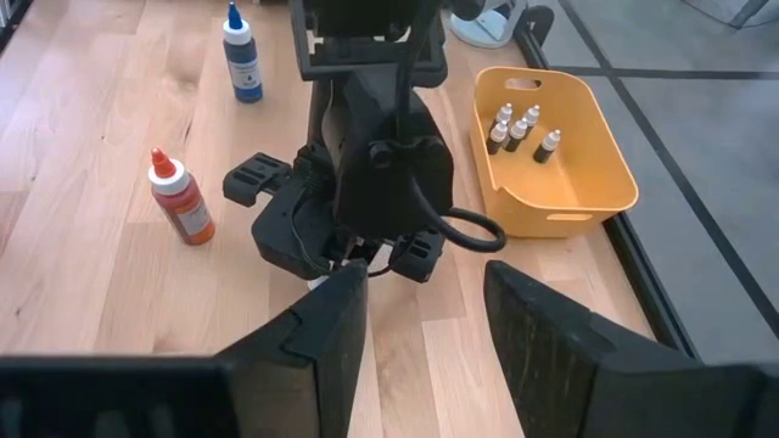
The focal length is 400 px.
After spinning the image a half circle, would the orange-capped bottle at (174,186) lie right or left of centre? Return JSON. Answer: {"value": "right"}
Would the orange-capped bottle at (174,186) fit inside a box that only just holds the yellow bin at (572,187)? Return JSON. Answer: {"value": "yes"}
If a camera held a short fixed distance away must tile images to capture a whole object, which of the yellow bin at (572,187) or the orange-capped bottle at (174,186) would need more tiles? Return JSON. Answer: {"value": "the yellow bin"}
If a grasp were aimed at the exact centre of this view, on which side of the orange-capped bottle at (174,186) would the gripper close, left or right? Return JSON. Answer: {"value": "right"}
